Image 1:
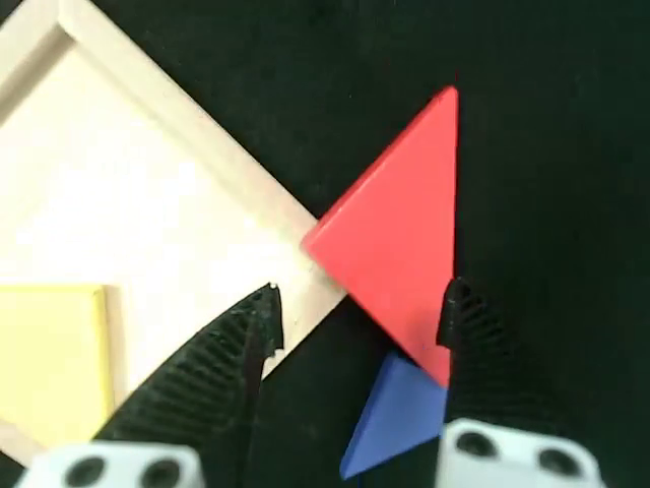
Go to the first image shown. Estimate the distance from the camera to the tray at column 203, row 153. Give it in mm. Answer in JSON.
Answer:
{"estimate_mm": 140}
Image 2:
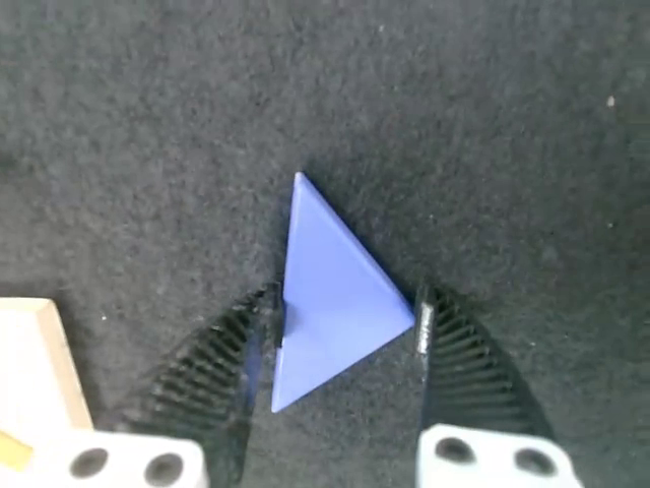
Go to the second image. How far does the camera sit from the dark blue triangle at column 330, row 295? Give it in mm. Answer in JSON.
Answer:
{"estimate_mm": 112}
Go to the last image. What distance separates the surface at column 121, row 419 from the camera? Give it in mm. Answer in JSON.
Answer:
{"estimate_mm": 83}
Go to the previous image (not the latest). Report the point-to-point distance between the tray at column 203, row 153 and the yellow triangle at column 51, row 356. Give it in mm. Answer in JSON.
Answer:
{"estimate_mm": 79}
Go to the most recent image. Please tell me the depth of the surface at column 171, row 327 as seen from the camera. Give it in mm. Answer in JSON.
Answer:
{"estimate_mm": 124}
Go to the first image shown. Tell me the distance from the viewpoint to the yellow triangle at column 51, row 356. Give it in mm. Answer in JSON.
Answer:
{"estimate_mm": 143}
